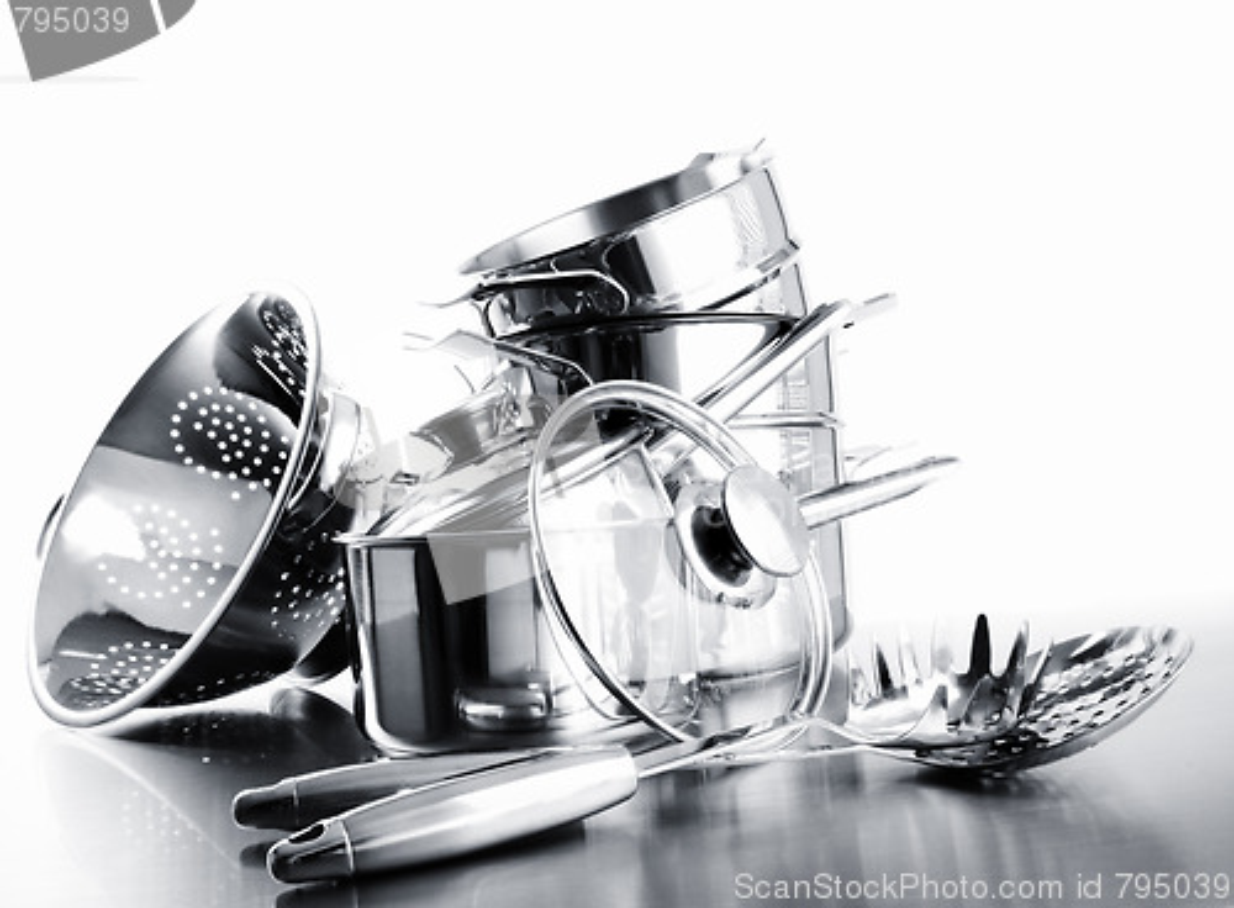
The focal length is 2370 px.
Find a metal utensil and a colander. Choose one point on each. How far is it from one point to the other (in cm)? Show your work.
Metal utensil: at (877, 719), depth ≈ 83.4 cm
Colander: at (203, 526), depth ≈ 104.8 cm
Offset across the image ≈ 28.1 cm
Depth offset = 104.8 − 83.4 = 21.4 cm
Straight-line distance = √(offset across the image² + depth offset²) = √(28.1² + 21.4²) = 35.3 cm
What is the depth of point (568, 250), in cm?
87.7
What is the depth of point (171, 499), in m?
1.047
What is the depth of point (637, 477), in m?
0.819
